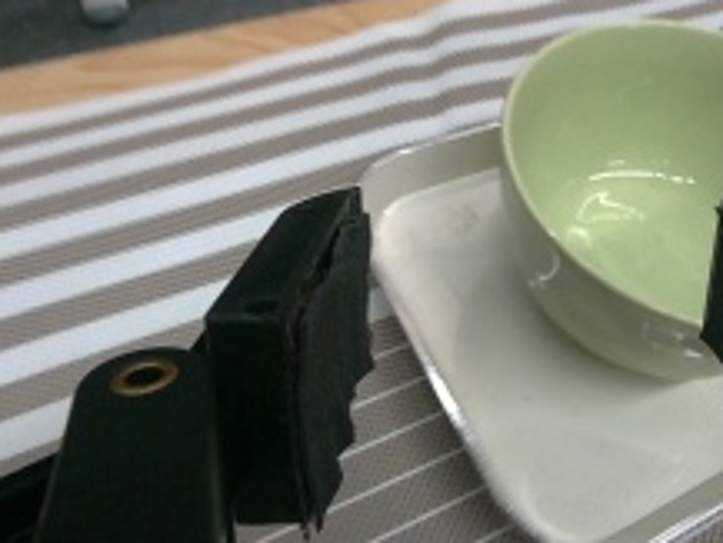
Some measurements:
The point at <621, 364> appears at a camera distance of 20.8 cm.
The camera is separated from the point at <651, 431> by 21.8 cm.
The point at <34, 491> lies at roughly 7.3 cm from the camera.
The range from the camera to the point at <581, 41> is 22.2 cm.
